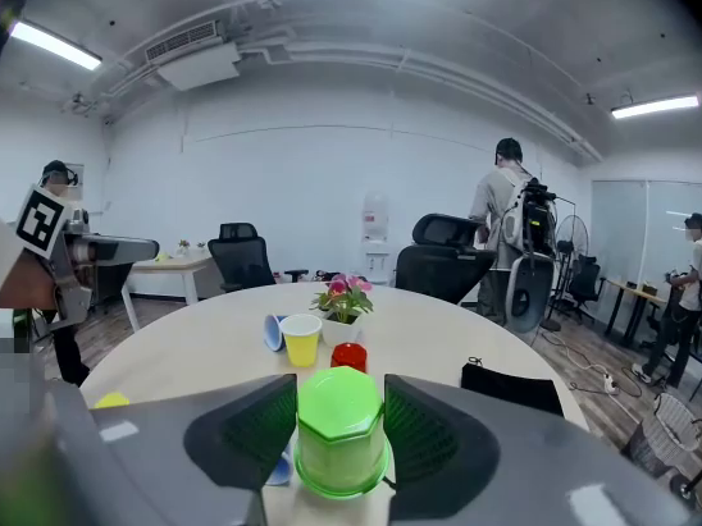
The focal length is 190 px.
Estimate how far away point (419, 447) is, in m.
0.071
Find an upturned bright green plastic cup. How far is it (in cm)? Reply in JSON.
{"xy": [341, 446], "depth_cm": 9.0}
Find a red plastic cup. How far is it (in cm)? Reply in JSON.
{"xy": [347, 358], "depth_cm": 23.8}
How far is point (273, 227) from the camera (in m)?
2.063
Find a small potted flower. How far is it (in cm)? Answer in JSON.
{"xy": [345, 294], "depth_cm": 35.2}
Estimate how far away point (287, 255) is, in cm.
215.0
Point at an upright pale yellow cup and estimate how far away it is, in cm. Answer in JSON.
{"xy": [302, 338], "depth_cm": 29.8}
